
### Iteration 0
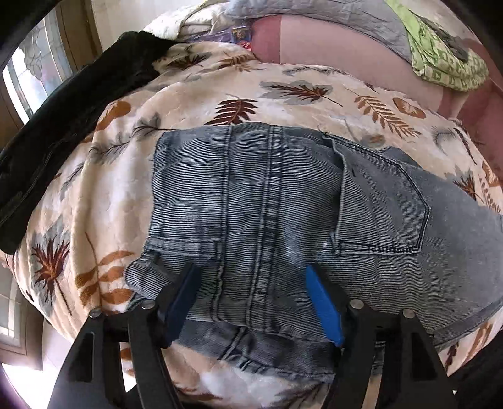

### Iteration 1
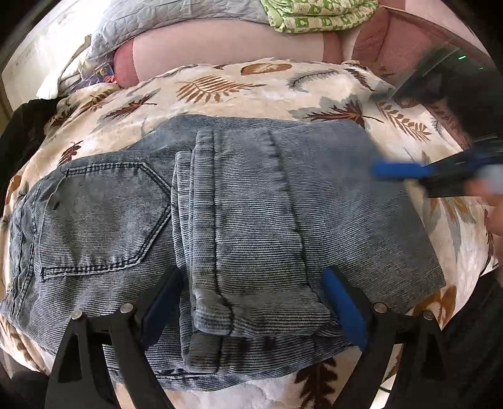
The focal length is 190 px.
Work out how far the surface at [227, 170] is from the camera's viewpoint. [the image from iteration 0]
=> I'd say 5.2 inches.
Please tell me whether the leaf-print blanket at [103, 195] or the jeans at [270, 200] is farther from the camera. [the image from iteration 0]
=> The leaf-print blanket is further.
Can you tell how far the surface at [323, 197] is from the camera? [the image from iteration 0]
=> I'd say 4.7 inches.
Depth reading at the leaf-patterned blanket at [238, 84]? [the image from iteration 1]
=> About 11.3 inches from the camera.
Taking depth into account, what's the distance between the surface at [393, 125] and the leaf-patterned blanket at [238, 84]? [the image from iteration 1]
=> They're about 10.9 inches apart.
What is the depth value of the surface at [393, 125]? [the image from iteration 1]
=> Roughly 9.0 inches.
